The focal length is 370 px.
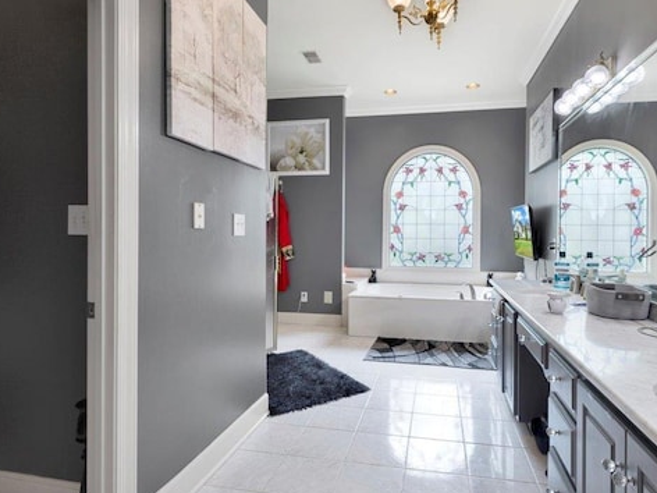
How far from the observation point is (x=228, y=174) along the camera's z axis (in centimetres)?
200

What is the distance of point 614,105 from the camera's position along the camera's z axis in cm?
194

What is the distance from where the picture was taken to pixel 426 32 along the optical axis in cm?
307

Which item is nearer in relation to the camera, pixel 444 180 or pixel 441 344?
pixel 441 344

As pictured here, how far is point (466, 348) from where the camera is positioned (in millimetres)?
3727

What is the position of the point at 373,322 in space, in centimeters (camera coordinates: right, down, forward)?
(52, 84, 412)

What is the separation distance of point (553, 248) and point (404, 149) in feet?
8.19

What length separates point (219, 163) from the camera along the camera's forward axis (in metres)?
1.92

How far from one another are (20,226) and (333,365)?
2.44 metres

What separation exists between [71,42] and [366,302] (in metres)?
3.30

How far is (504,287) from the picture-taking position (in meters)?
2.78

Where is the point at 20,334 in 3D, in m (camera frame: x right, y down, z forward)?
(-1.27, 0.36, 1.66)

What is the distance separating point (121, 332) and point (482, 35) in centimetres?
340

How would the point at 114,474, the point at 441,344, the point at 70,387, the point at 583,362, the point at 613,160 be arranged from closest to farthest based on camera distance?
the point at 583,362
the point at 114,474
the point at 70,387
the point at 613,160
the point at 441,344

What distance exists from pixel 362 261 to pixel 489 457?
10.9 ft

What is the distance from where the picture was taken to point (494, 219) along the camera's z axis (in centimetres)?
464

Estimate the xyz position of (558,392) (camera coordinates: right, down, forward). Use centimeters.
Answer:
(88, 55, 135)

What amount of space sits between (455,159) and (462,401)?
3217 millimetres

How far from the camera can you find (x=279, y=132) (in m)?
4.76

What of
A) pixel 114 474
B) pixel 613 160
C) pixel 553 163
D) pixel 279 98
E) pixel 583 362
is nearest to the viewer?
pixel 583 362

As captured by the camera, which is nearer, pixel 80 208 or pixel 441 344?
pixel 80 208

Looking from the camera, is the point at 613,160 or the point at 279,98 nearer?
the point at 613,160

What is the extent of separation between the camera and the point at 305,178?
185 inches
